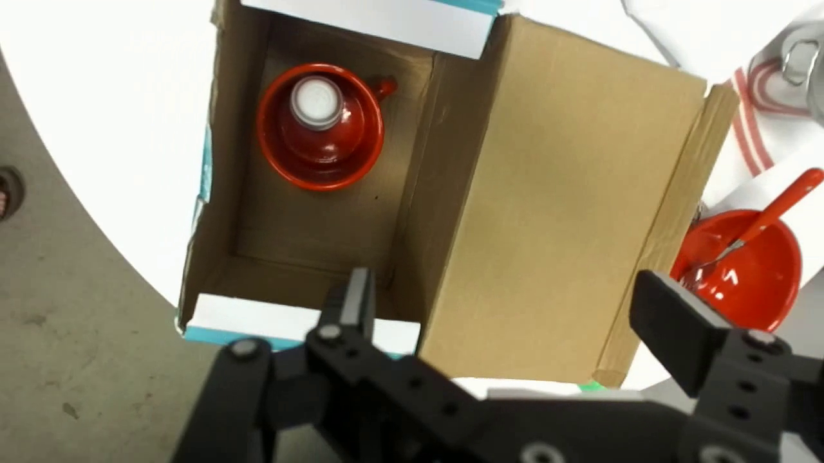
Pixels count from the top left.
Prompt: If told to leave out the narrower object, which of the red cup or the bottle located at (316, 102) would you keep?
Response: the red cup

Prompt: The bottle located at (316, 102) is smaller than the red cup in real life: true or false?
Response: true

